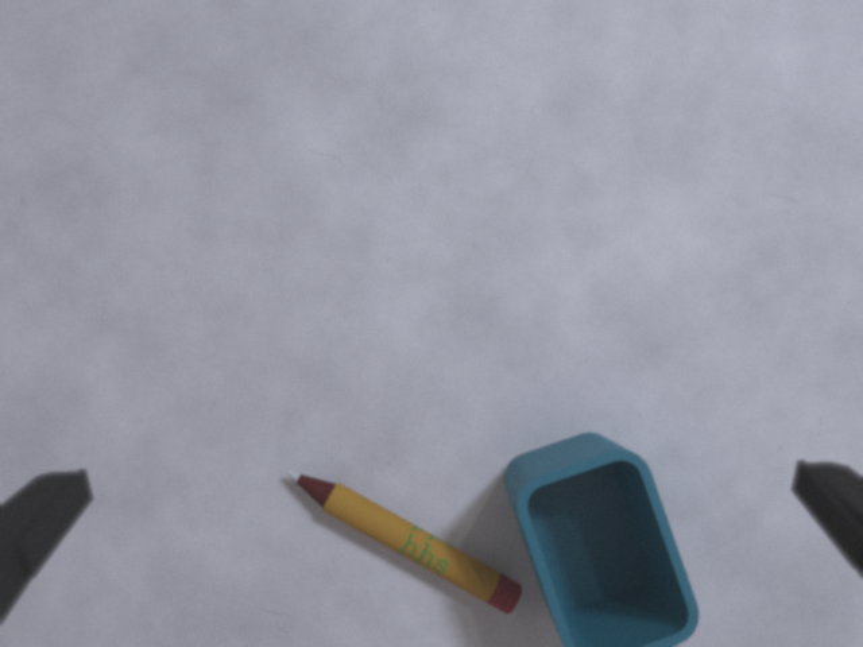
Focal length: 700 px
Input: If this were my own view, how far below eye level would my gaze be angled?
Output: approximately 88 degrees
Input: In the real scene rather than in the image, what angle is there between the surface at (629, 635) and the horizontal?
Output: approximately 90 degrees
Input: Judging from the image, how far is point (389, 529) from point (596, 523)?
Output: approximately 0.116 m
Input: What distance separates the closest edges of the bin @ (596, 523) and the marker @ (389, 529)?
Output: approximately 0.009 m
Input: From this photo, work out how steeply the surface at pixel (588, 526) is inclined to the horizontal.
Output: approximately 0 degrees
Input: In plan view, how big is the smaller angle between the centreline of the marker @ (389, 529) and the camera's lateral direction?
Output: approximately 29 degrees
